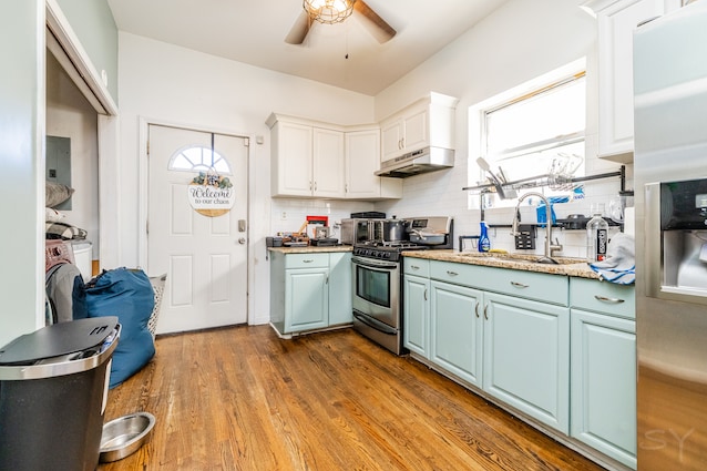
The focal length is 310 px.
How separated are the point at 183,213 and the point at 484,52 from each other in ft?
10.8

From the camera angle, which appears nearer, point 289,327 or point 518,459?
point 518,459

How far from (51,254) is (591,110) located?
3494 mm

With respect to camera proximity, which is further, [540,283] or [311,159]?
[311,159]

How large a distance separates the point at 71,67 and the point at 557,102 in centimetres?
343

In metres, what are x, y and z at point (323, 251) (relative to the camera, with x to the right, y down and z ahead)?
(-0.31, 0.16, 3.17)

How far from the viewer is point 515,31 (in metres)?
2.52

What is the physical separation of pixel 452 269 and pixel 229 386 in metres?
1.74

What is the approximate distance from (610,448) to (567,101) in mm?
2227

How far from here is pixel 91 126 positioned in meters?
2.93

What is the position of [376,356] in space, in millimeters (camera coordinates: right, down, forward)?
(193, 1035, 2681)

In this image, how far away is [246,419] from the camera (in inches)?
70.6

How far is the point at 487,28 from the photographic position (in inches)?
109

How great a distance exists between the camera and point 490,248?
2.66 m

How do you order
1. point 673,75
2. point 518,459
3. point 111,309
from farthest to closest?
1. point 111,309
2. point 518,459
3. point 673,75

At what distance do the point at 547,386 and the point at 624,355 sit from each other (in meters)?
0.41

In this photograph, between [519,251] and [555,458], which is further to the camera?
[519,251]

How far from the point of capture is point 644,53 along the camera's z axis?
1.20m

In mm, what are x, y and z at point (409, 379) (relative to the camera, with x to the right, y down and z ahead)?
(404, 1045, 2271)

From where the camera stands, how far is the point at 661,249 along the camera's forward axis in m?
1.16

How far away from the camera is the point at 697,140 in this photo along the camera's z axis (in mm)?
1051

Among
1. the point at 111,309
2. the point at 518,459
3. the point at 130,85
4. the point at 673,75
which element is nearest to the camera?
the point at 673,75

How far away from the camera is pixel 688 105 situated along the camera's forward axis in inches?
42.4
